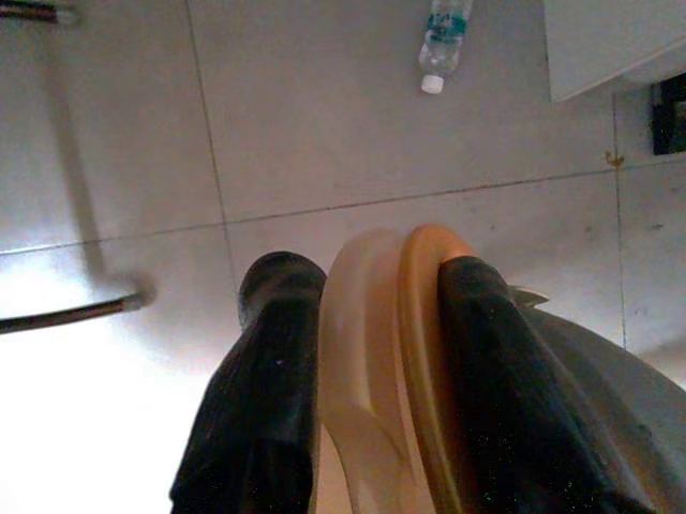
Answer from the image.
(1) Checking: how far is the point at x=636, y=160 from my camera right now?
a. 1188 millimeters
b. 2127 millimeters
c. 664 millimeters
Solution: c
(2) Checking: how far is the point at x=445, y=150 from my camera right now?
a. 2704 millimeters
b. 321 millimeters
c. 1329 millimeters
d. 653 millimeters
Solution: d
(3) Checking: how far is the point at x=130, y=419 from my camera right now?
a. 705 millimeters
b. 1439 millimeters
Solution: a
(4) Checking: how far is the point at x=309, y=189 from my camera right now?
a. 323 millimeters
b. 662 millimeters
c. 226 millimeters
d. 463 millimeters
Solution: b
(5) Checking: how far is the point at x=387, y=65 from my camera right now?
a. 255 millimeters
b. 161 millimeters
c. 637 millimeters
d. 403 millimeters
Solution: c
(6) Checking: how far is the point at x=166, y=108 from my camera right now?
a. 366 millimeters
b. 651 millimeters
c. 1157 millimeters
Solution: b
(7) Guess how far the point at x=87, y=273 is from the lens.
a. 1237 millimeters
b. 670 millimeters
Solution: b
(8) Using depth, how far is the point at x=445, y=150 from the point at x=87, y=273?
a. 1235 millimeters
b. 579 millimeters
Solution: b
